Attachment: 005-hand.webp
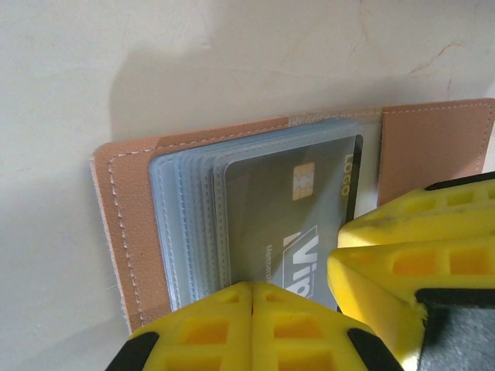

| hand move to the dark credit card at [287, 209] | 0 in right, 1 in up, 0 in forward |
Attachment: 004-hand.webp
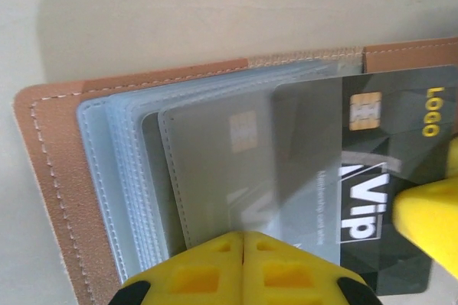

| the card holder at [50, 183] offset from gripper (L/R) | 2 in left |
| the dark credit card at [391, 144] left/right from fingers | 2 in right |
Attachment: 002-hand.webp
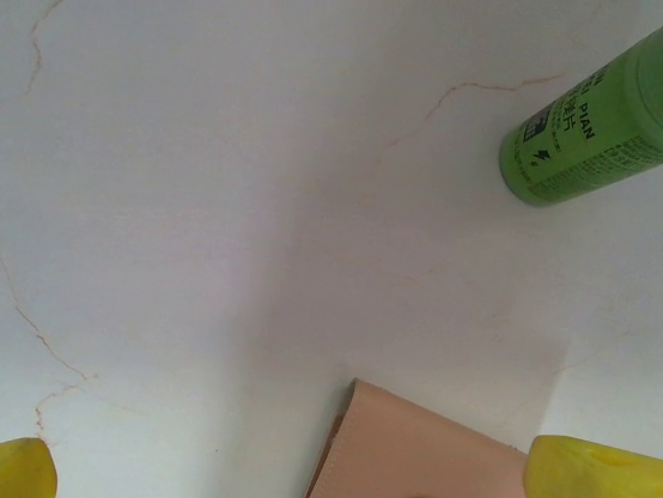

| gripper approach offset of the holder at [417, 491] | 3 in |
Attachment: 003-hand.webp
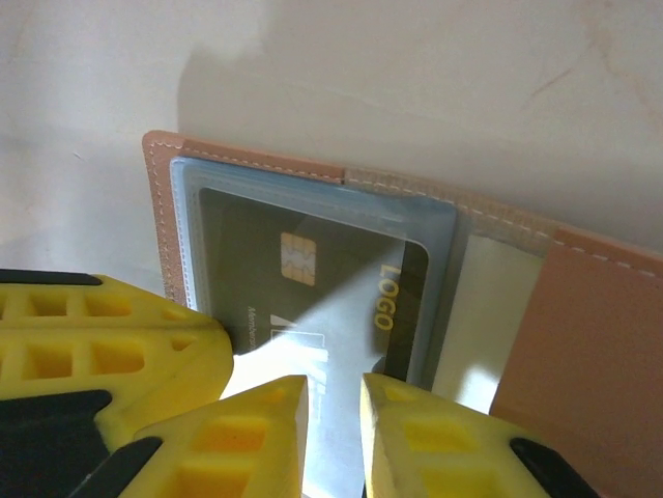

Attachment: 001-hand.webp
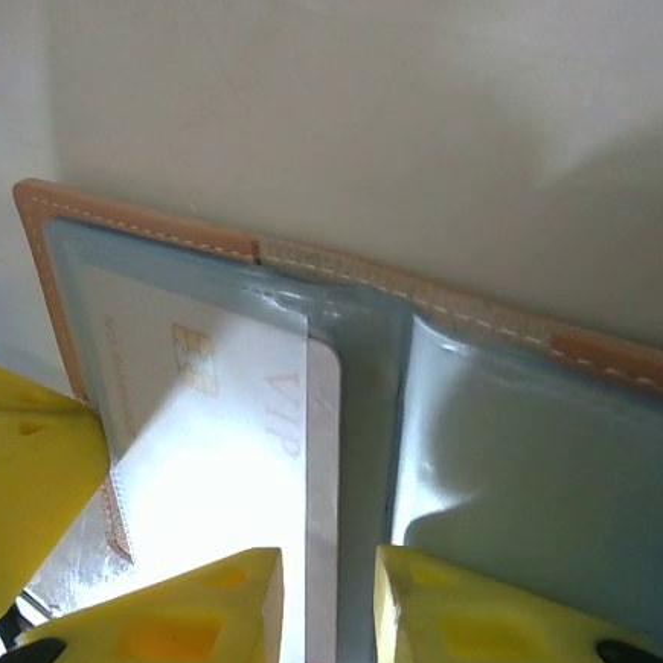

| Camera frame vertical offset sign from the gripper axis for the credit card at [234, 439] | up |
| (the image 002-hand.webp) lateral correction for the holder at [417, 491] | right |
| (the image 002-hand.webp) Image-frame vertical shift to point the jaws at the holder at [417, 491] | down |
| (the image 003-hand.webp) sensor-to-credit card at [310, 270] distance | 3 in |
